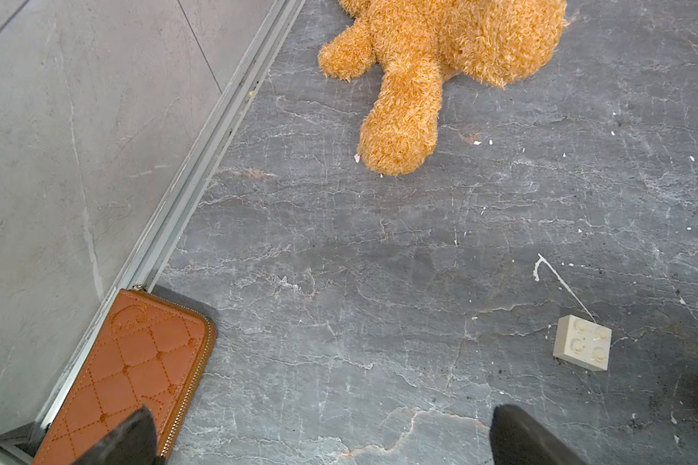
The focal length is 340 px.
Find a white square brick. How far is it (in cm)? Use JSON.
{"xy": [582, 345], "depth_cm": 27.4}
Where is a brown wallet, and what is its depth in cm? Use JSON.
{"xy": [155, 338], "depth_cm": 29.8}
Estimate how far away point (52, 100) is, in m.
0.282
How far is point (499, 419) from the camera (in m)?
0.095
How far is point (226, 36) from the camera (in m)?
0.463
